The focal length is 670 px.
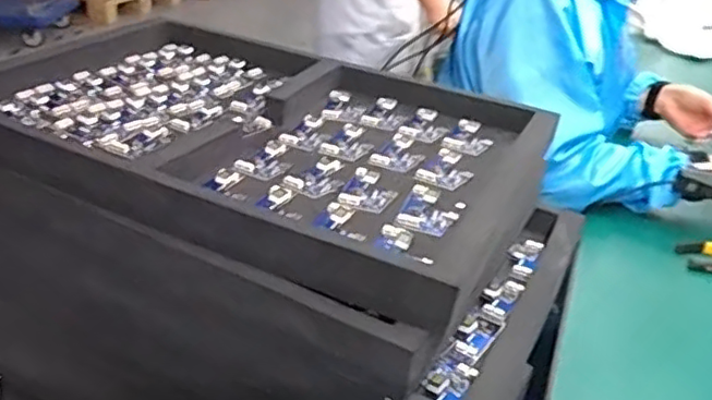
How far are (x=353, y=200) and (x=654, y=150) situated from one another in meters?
0.599

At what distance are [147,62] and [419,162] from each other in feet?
0.957

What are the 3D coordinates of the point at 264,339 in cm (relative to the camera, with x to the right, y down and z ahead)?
(-5.6, 8.4, 40.5)

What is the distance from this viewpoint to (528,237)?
1.868 ft

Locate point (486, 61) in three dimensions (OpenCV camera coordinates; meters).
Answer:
(0.177, -0.190, 0.929)

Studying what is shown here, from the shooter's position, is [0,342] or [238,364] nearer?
[238,364]

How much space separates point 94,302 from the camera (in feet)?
1.571

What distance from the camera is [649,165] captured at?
89.9 cm

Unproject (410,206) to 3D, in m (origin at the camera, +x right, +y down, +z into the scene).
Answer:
(0.036, 0.004, 0.457)

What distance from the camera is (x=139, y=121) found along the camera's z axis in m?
0.531

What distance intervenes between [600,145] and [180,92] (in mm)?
572

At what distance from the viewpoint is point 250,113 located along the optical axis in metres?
0.583

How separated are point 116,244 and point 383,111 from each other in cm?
26.4

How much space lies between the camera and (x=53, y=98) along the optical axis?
537 mm

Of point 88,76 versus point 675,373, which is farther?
point 675,373

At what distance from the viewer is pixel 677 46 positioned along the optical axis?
5.529 ft

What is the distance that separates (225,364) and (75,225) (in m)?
0.142

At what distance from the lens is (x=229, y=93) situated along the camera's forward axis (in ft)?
1.998

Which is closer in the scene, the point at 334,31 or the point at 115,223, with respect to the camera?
the point at 115,223

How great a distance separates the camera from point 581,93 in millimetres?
904

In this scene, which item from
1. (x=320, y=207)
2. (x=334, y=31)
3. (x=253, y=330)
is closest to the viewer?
(x=253, y=330)

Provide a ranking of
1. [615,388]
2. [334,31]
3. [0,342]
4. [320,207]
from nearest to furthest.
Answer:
[320,207] → [0,342] → [615,388] → [334,31]

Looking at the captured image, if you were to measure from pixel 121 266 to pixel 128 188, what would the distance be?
0.066 meters
